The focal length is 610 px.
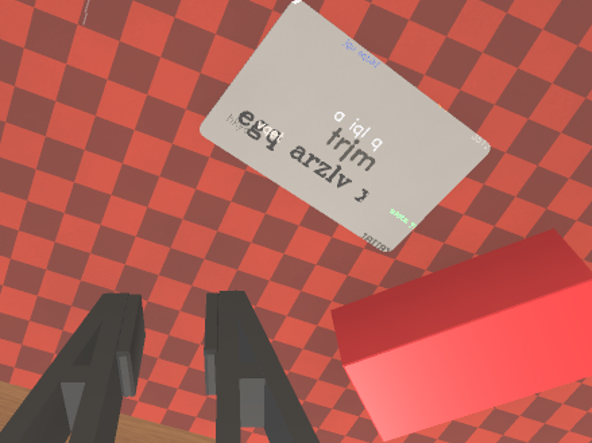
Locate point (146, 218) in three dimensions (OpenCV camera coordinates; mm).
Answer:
(-54, -1, 216)

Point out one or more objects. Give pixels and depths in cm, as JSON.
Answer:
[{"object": "card", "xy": [341, 129], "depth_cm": 20.4}, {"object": "block", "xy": [475, 335], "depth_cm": 21.6}]

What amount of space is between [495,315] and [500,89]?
7.5 cm

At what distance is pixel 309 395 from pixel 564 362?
0.101 metres

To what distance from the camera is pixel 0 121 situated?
0.630 ft

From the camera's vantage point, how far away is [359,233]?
0.743 feet

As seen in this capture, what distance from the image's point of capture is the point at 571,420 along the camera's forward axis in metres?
0.290

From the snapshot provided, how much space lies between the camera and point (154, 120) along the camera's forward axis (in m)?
0.197

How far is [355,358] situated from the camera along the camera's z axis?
219 millimetres

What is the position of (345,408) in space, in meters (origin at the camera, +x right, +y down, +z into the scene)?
(0.021, 0.082, 0.275)

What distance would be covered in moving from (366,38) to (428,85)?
0.087 ft

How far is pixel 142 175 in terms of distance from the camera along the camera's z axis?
0.680 feet

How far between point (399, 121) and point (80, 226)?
11.8 centimetres

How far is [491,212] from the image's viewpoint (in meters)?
0.228

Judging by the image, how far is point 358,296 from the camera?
0.797 feet
